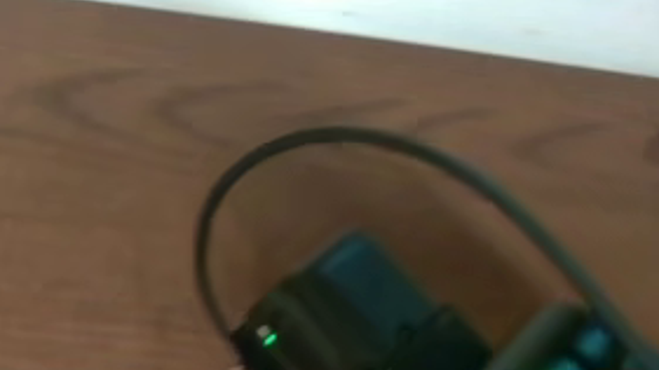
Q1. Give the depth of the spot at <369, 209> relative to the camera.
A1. Its depth is about 61 cm.

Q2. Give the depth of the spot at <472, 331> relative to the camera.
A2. Its depth is about 30 cm.

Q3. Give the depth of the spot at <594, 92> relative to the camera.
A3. Its depth is about 74 cm.

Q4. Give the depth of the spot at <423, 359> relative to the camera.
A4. Its depth is about 28 cm.

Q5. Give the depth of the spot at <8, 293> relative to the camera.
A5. Its depth is about 51 cm.

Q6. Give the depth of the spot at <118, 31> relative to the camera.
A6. Its depth is about 64 cm.

